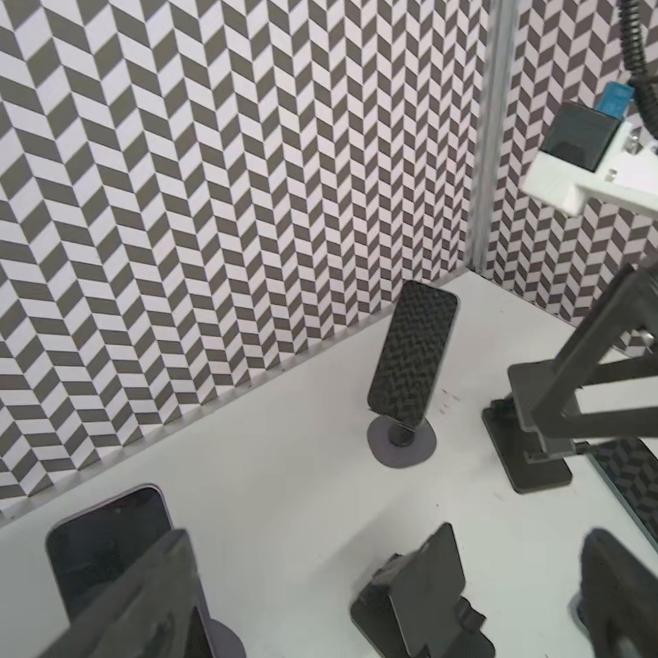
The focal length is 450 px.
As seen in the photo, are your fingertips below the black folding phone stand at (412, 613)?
no
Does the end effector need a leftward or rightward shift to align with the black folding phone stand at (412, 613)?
right
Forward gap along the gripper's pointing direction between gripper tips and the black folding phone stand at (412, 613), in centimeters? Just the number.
13.7
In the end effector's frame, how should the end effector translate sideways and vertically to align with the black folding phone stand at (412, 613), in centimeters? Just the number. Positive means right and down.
[2.6, 25.6]
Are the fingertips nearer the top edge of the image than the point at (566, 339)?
no
